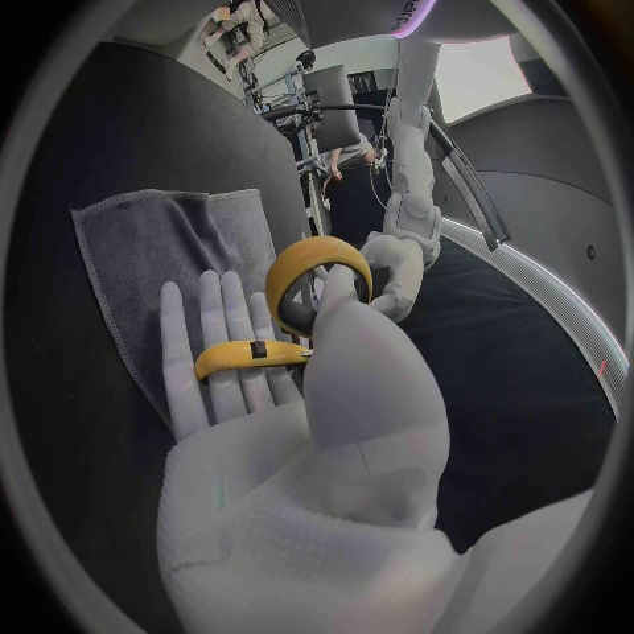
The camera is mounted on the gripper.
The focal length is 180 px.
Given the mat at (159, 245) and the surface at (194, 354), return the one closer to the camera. the mat at (159, 245)
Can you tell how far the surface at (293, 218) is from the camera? 51.2 cm
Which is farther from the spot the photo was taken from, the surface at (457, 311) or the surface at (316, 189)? the surface at (316, 189)
